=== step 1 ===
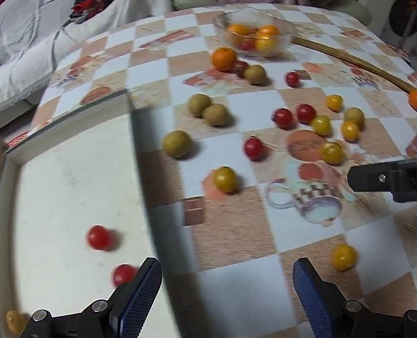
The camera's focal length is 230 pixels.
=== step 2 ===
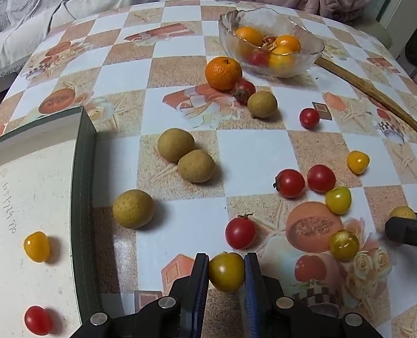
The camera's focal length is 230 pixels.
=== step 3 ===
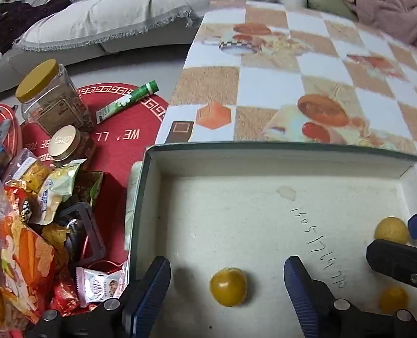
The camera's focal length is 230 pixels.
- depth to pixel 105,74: 1171 mm.
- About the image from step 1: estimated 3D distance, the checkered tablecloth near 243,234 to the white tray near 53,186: 216 mm.
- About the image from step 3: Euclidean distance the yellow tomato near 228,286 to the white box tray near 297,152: 90 mm.
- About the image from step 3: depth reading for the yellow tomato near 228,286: 104 mm.
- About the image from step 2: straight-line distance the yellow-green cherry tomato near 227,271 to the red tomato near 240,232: 36 mm.
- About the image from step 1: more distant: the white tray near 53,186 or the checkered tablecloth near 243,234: The white tray.
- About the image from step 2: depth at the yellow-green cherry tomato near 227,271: 100 mm.
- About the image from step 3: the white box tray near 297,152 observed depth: 133 mm.
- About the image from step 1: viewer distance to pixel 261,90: 268 mm.
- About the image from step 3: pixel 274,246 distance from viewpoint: 129 mm.
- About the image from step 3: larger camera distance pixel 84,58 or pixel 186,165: Pixel 84,58.
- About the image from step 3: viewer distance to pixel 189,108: 199 mm.
